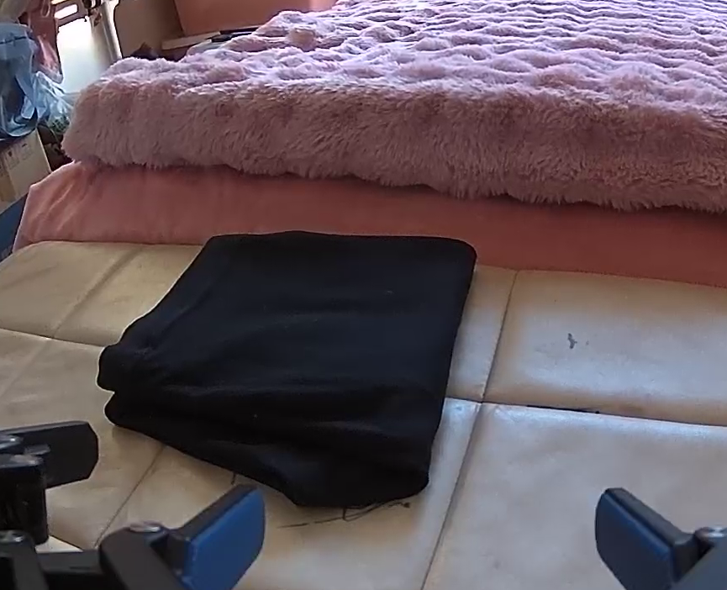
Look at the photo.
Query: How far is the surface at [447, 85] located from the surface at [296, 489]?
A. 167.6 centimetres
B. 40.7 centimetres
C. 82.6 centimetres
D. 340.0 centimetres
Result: B
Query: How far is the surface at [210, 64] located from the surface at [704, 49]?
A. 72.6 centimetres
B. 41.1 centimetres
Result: A
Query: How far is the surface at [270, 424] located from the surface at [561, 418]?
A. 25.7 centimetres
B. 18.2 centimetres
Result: B
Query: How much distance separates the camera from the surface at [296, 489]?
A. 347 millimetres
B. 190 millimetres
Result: A
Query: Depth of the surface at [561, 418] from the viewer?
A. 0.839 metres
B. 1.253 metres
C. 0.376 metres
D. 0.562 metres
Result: C
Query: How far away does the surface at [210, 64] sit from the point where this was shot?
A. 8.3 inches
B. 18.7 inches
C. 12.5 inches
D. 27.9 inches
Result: D
